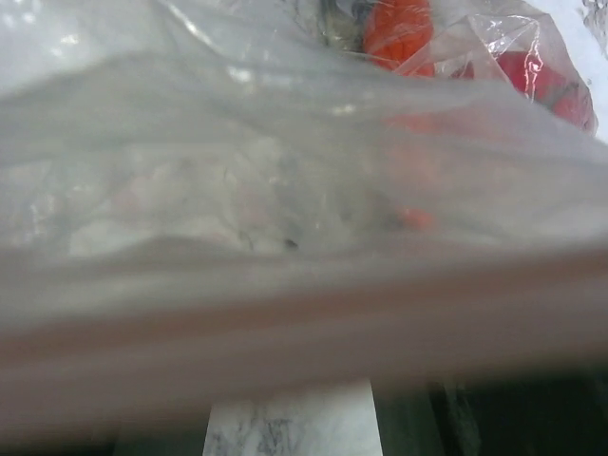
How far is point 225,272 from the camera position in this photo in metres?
0.169

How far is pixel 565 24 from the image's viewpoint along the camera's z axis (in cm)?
26.7

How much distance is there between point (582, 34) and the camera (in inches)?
10.68

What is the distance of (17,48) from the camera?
0.173m

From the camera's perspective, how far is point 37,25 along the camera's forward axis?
17.5 centimetres
